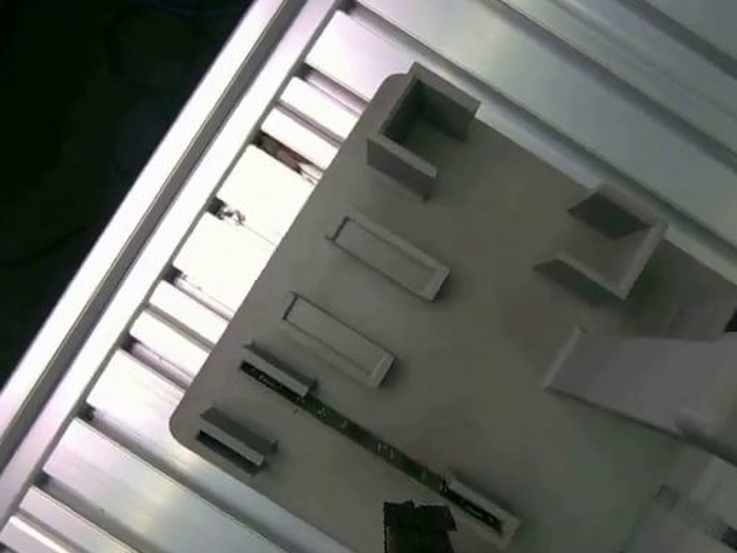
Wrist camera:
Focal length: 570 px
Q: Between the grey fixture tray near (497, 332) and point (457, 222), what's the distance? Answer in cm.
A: Straight line: 5.6 centimetres.
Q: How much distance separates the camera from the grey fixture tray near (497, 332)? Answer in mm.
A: I'd estimate 268 millimetres.
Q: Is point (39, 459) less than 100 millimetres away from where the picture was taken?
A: No
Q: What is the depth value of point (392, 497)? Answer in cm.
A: I'd say 26.3 centimetres.
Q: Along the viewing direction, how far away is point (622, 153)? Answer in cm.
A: It's 28.1 centimetres away.
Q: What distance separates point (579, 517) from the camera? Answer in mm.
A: Around 263 millimetres.
